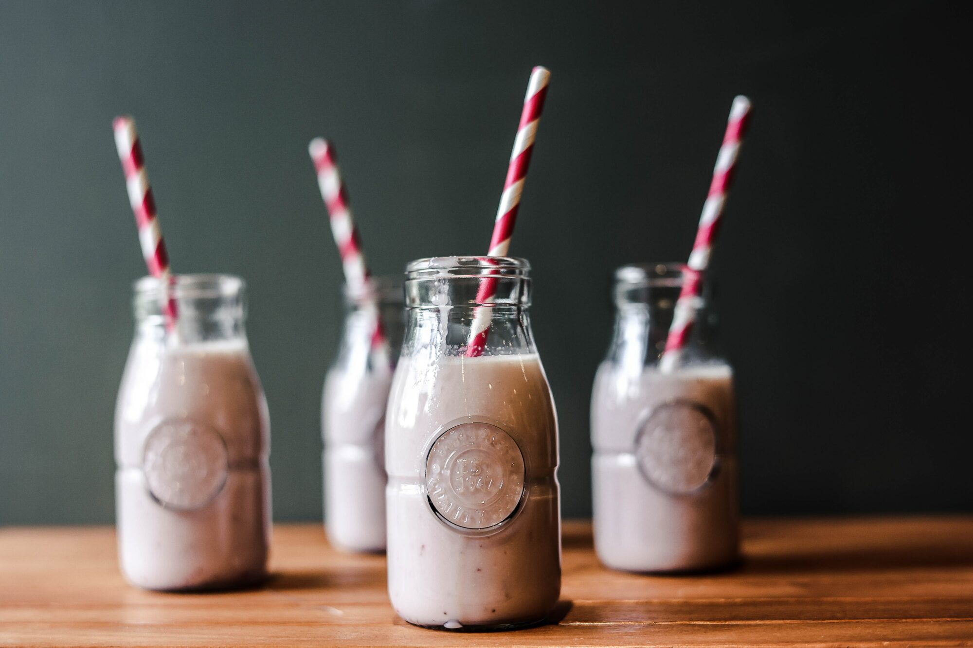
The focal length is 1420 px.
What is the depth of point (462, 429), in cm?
44.7
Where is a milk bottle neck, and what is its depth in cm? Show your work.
Pixel: (468, 305)
Edges: (405, 306), (529, 304)
Span in pixels = sqrt((529 - 405)**2 + (306 - 304)**2) = 124 px
Real span ~ 4.0 cm
Depth = focal length * real span / span in pixels = 1420 * 4.0 / 124 = 45.8 cm
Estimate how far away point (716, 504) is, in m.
0.533
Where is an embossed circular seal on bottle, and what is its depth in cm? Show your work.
Pixel: (475, 475)
Edges: (473, 421), (475, 529)
Span in pixels = sqrt((475 - 473)**2 + (529 - 421)**2) = 108 px
Real span ~ 3.4 cm
Depth = focal length * real span / span in pixels = 1420 * 3.4 / 108 = 44.7 cm
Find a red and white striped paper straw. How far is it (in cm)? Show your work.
Pixel: (510, 202)
Edges: (472, 357), (542, 68)
Span in pixels = sqrt((542 - 472)**2 + (357 - 68)**2) = 297 px
Real span ~ 9.9 cm
Depth = focal length * real span / span in pixels = 1420 * 9.9 / 297 = 47.3 cm
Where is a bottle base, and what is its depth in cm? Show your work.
Pixel: (481, 626)
Edges: (405, 621), (548, 621)
Span in pixels = 548 - 405 = 143 px
Real span ~ 4.5 cm
Depth = focal length * real span / span in pixels = 1420 * 4.5 / 143 = 44.7 cm
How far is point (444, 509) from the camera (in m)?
0.444
